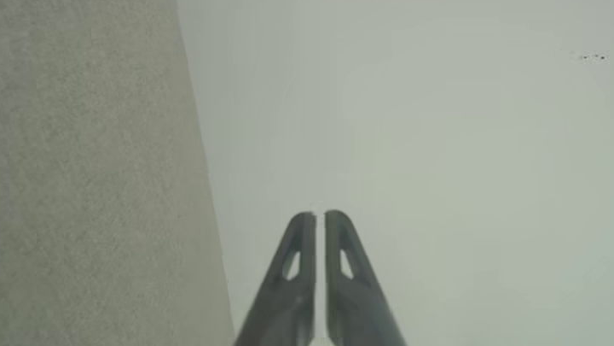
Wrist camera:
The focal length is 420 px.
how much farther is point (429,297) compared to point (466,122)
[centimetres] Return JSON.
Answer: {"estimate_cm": 16.4}
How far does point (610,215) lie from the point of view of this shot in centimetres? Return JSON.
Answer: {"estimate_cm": 67.7}
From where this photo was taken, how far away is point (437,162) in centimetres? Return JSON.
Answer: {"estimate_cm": 66.5}
